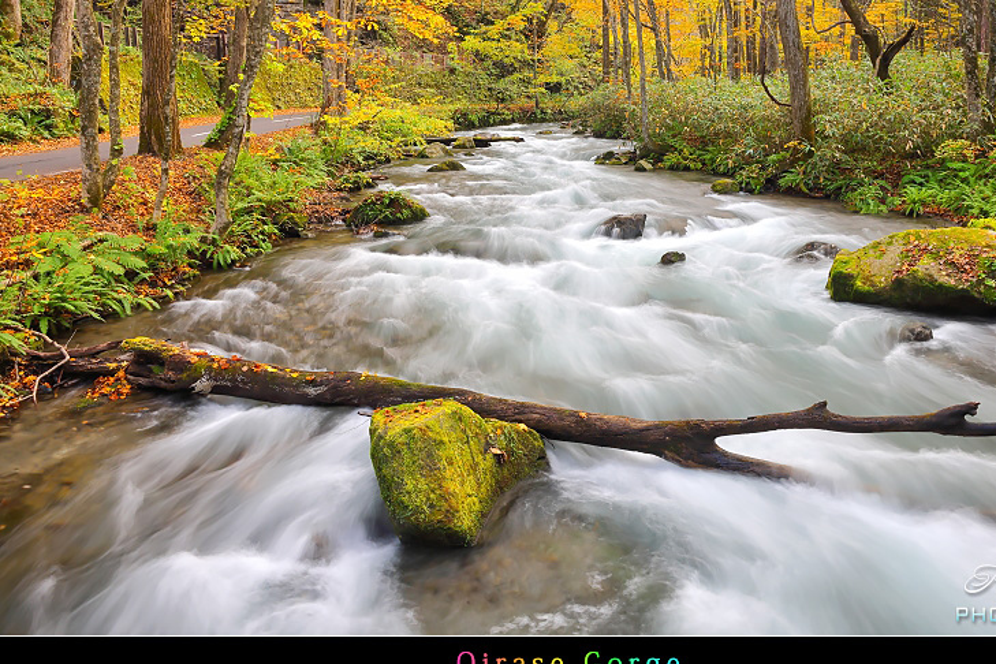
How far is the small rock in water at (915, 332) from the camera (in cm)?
626.6
